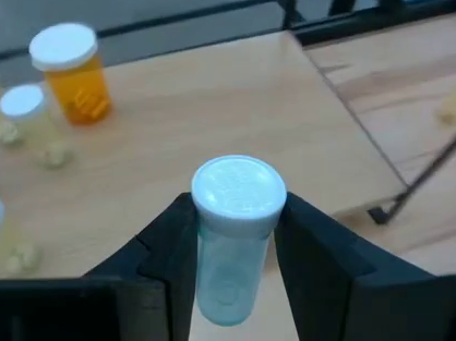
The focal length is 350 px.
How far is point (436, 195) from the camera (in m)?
0.291
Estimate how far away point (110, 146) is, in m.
0.273
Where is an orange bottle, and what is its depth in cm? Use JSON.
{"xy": [62, 48], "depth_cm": 24.2}
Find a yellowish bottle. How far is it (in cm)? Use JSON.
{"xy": [24, 106], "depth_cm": 21.5}
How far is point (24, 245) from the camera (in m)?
0.205
